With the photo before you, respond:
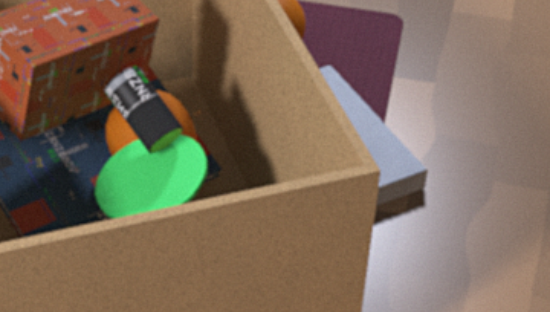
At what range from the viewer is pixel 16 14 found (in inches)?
41.02

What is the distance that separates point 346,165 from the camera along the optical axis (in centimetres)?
96.5

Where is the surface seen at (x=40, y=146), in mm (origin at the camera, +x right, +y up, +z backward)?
(-196, 8, -1147)

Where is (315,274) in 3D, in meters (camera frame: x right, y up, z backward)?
(0.029, -0.084, -0.973)

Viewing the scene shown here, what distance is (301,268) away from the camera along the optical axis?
3.161ft

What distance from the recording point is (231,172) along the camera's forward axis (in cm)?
123.8

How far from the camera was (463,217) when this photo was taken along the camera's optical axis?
1213 millimetres

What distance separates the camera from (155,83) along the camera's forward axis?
47.79 inches

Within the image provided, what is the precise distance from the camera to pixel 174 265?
3.005 ft

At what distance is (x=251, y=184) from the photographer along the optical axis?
121.1 cm

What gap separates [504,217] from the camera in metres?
1.216
